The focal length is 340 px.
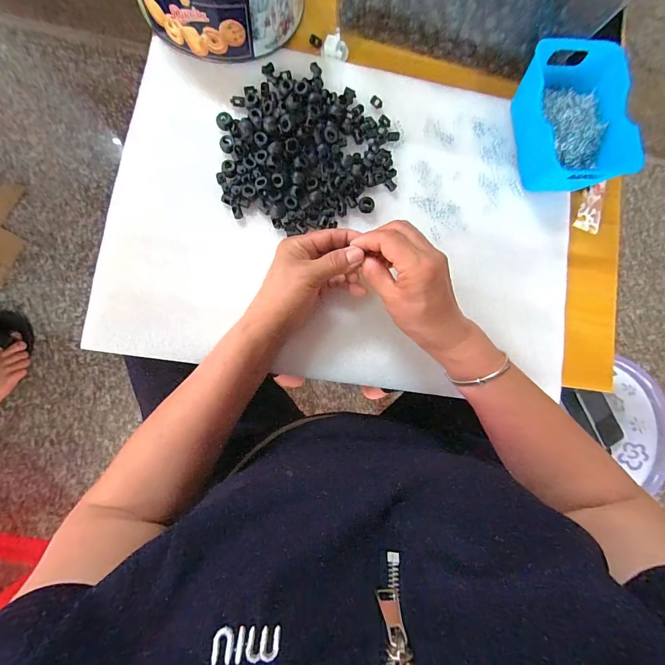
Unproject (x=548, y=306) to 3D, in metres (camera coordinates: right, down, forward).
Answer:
(0.258, -0.031, 0.407)

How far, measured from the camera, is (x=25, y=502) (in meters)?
0.80

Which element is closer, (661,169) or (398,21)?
(398,21)

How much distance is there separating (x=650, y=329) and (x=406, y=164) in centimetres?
106.5

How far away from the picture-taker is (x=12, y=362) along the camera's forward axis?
806 mm

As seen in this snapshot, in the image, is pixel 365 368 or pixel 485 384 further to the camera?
pixel 365 368

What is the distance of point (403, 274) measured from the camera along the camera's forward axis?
0.937 ft

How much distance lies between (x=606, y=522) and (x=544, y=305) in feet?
0.76

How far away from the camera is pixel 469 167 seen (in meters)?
0.41

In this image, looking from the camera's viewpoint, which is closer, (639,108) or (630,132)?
(630,132)

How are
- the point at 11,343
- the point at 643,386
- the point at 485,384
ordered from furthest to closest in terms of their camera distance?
the point at 11,343 > the point at 643,386 > the point at 485,384

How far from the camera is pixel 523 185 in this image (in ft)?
1.36

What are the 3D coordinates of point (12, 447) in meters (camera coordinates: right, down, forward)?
(-0.762, 0.275, 0.812)

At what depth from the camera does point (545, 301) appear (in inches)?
15.99

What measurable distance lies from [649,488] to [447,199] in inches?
27.13

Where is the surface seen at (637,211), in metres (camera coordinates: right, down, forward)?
(0.943, -0.372, 1.052)

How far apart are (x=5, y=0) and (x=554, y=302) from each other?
157.2 cm

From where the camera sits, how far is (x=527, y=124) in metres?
0.39

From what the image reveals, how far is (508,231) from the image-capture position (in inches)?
16.23

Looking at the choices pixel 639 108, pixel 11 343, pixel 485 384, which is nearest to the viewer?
pixel 485 384

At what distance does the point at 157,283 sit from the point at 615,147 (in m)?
0.53

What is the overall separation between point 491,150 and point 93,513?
1.797 feet

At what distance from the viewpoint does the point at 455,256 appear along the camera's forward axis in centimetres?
40.0
